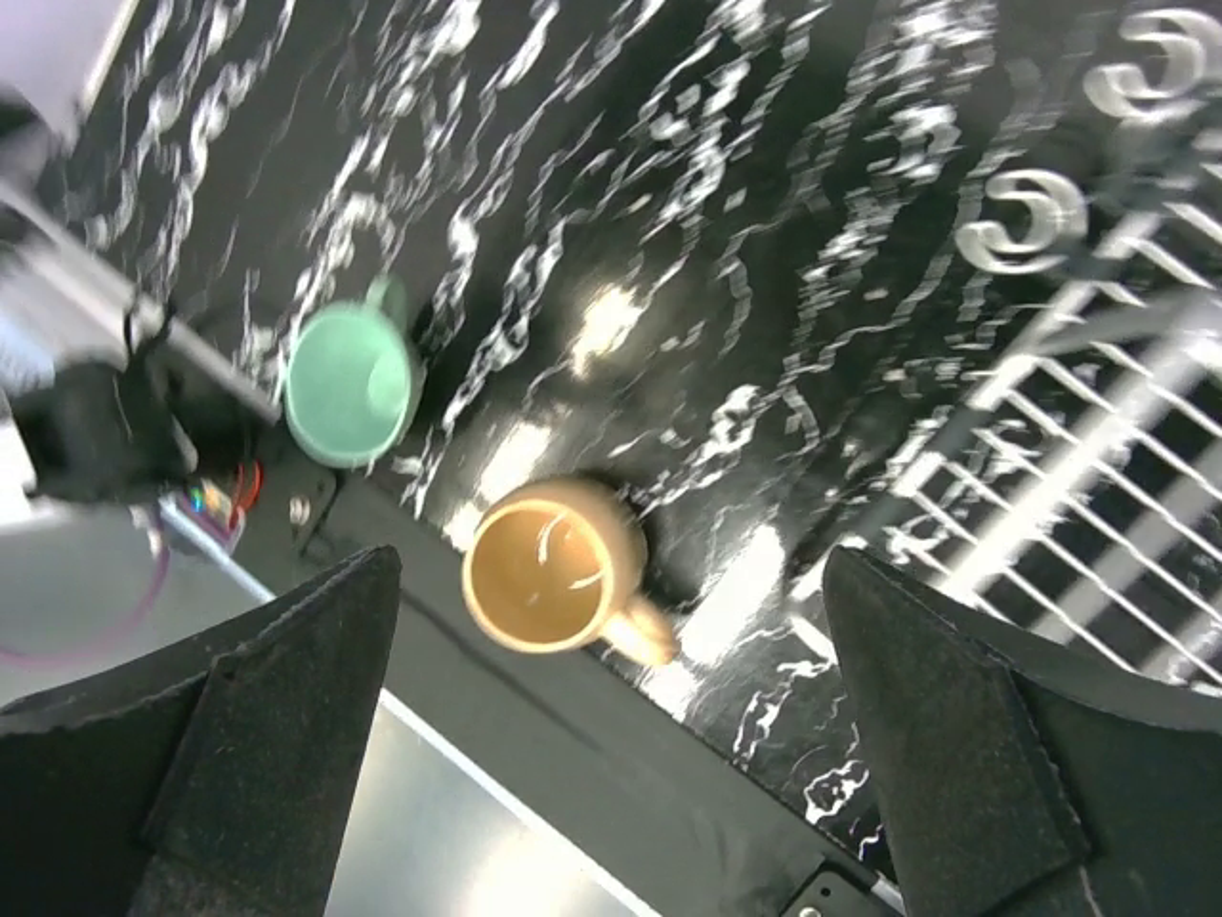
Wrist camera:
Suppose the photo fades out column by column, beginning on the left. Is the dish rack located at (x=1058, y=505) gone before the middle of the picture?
No.
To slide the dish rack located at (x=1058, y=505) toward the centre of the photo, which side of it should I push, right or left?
Right.
